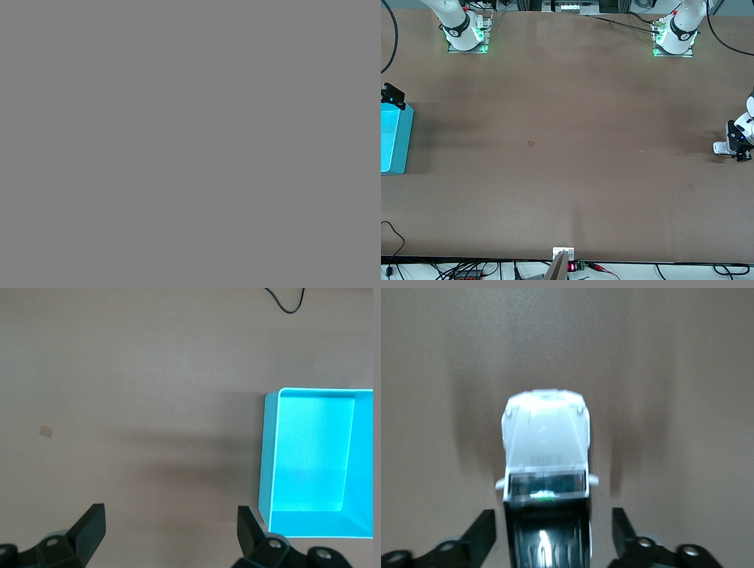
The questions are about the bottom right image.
The straight-line distance between the gripper tips and the jeep seen at 547,463 is 2.2 inches.
